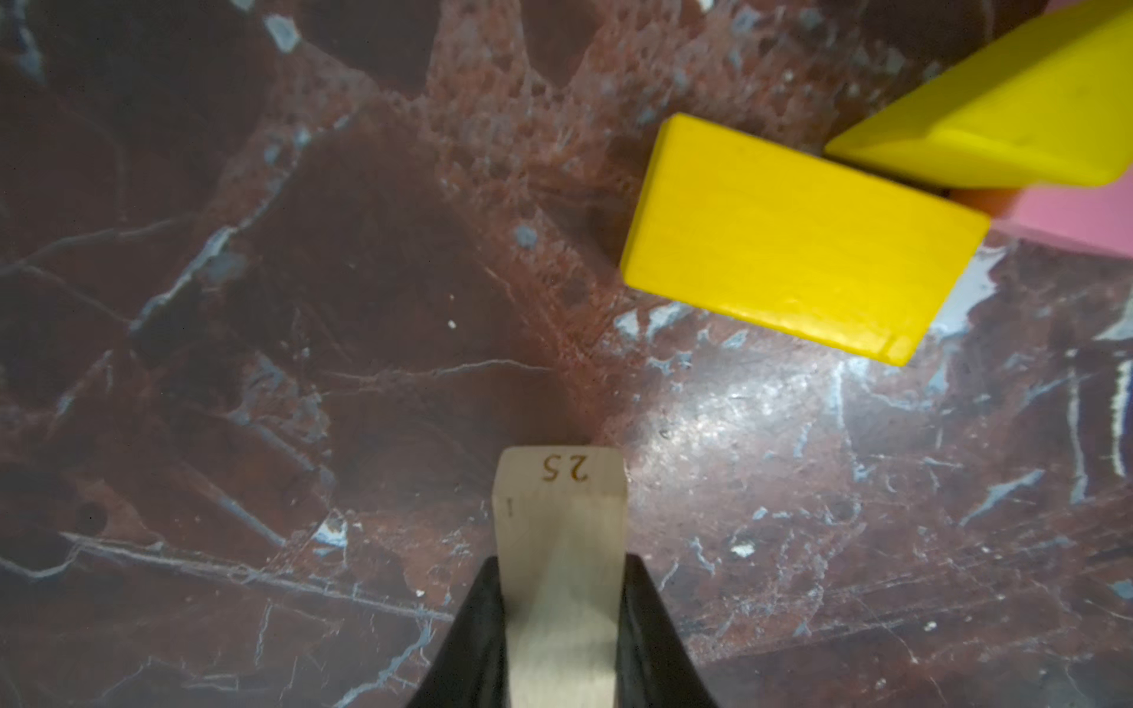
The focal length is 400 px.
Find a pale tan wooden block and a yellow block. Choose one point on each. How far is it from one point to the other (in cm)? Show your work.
Pale tan wooden block: pixel (560, 488), depth ≈ 7.3 cm
Yellow block: pixel (773, 237), depth ≈ 7.4 cm
Offset in the image plane ≈ 5.9 cm
Depth offset = 7.4 - 7.3 = 0.1 cm
Straight-line distance = sqrt(offset in the image plane^2 + depth offset^2) = sqrt(5.9^2 + 0.1^2) = 5.9 cm
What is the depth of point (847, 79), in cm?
7.6
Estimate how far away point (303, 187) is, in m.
0.088
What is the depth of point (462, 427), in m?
0.107
